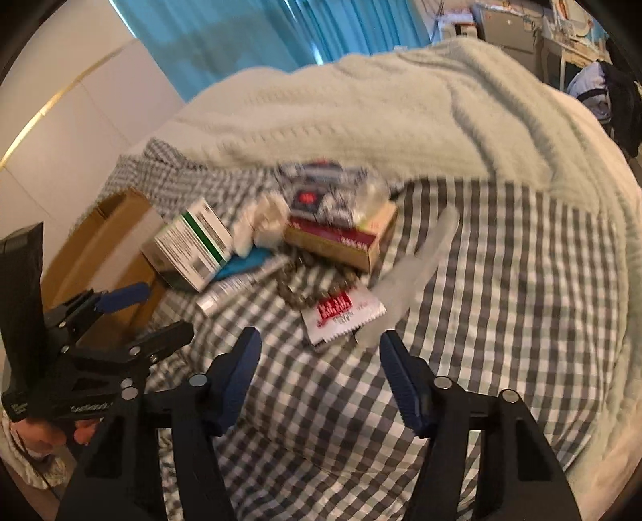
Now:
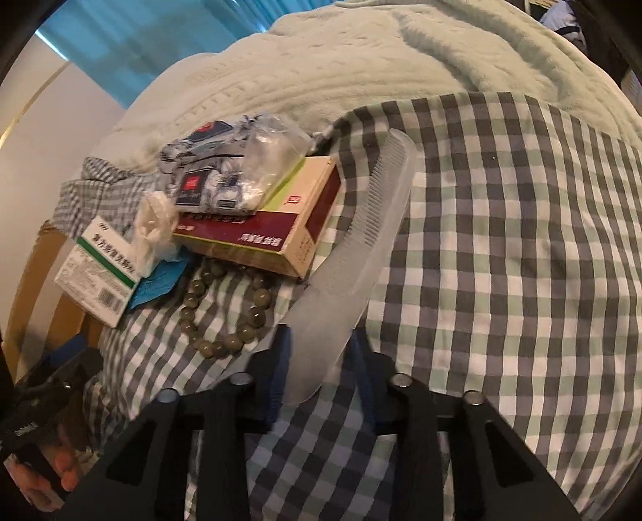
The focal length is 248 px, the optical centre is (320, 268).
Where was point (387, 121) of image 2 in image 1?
[437, 188]
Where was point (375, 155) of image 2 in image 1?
[427, 209]
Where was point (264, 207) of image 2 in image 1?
[359, 227]
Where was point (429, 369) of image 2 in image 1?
[445, 331]
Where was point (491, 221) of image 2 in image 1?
[486, 256]
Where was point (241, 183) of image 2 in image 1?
[351, 209]
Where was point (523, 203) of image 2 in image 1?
[506, 248]
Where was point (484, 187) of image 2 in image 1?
[485, 236]
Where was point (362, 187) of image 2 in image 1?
[415, 226]
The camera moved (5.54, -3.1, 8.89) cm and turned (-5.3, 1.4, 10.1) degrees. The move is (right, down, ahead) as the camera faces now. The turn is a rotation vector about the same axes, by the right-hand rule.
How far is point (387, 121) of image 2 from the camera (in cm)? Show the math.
Match in image 1: (437, 188)
Lens distortion: too large to triangulate
Depth ≈ 12.8 cm
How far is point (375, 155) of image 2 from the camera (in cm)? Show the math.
Match in image 1: (427, 209)
Lens distortion: too large to triangulate
Depth ≈ 14.4 cm
